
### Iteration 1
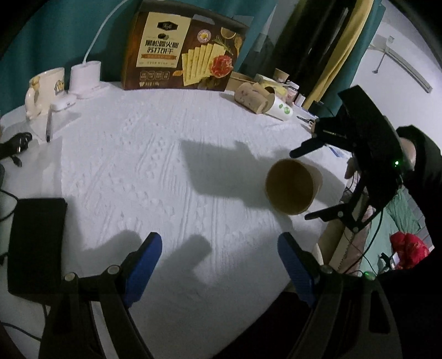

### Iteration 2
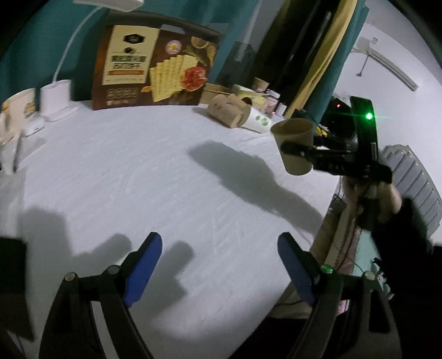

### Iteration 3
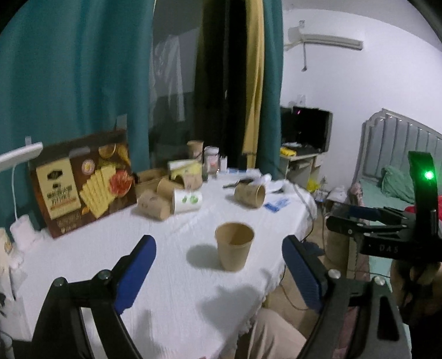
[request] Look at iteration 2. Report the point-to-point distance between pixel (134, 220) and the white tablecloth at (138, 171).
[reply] 8.1 centimeters
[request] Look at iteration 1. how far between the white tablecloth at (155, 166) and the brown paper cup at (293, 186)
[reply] 20.9 centimeters
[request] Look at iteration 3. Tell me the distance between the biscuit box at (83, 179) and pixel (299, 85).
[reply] 232.2 centimeters
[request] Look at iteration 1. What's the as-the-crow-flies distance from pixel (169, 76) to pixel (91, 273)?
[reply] 46.0 centimeters
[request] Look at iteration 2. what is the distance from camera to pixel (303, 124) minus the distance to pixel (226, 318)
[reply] 13.1 centimeters
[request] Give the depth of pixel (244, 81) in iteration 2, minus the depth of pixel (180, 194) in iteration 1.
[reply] 102.6 centimeters
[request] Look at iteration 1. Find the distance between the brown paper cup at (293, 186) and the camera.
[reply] 25.8 centimeters
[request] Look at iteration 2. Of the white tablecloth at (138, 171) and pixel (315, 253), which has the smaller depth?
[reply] the white tablecloth at (138, 171)
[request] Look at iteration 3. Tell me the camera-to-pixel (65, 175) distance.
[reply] 35.0 centimeters
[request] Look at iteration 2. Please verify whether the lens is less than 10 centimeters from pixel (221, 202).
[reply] no
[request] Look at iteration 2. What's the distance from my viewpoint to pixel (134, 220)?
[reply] 16.6 centimeters
